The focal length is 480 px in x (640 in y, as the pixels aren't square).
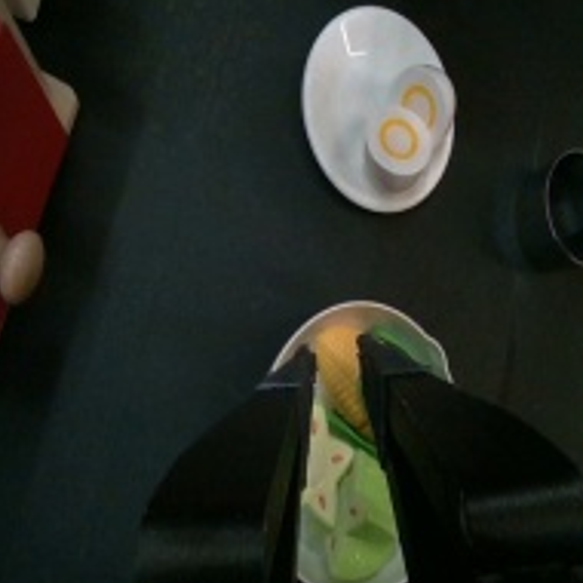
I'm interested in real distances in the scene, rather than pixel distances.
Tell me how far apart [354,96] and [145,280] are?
0.463 ft

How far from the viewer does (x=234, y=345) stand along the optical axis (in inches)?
10.42

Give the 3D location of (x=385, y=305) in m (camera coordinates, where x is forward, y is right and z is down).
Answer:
(0.280, 0.055, 0.006)

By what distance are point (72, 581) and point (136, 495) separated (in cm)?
4.2

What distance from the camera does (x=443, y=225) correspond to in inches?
11.37

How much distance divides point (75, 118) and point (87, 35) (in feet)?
0.114

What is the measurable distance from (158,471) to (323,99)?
17.7cm

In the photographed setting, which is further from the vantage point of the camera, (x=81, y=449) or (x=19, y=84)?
(x=81, y=449)

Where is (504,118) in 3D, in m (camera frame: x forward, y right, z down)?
(0.300, 0.138, -0.084)

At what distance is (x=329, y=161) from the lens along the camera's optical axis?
27.3 centimetres

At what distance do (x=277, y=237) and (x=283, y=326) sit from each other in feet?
0.123

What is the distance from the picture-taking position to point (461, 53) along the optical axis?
0.297 metres

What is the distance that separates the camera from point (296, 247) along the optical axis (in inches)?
10.76

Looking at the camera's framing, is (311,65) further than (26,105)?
Yes

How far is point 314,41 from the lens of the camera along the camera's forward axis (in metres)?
0.282

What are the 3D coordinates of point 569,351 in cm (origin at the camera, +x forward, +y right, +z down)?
(29.8, 18.0, 2.9)

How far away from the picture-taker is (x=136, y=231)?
26.0cm

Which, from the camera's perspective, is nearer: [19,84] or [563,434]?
[19,84]

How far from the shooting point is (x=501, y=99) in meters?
0.300

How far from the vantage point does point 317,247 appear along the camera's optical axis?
27.5 cm

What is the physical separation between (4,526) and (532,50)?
369 millimetres
